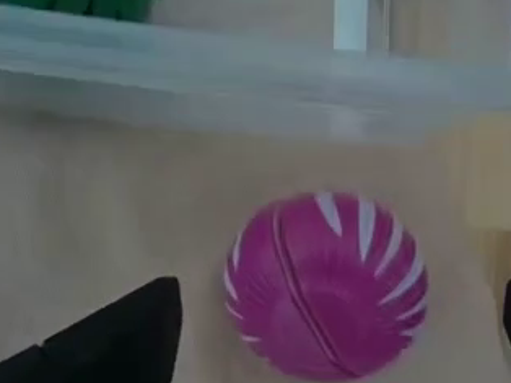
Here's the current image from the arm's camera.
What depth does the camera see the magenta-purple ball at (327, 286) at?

13.4 cm.

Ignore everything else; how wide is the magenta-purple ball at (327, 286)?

5.5 cm.

